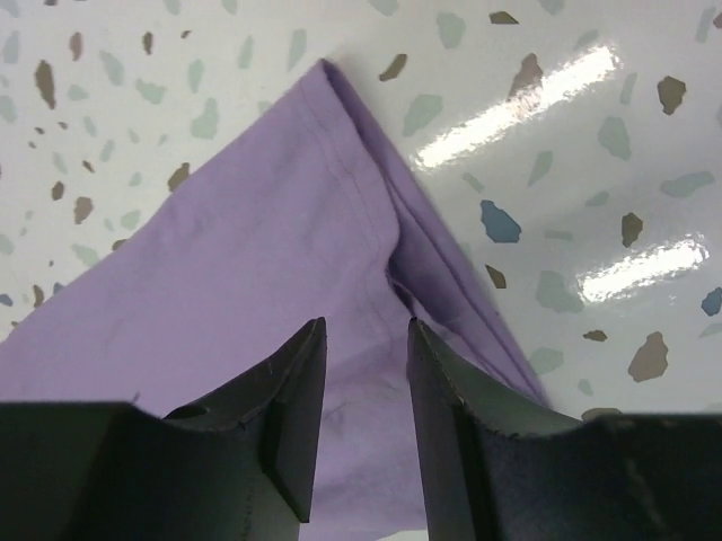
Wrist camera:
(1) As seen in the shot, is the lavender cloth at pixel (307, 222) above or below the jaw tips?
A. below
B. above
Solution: B
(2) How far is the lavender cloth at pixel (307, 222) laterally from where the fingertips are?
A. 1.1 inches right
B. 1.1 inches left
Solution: B
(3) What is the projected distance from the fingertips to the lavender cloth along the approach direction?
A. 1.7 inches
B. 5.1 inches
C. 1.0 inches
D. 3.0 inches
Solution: D
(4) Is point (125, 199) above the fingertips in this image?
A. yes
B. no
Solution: A
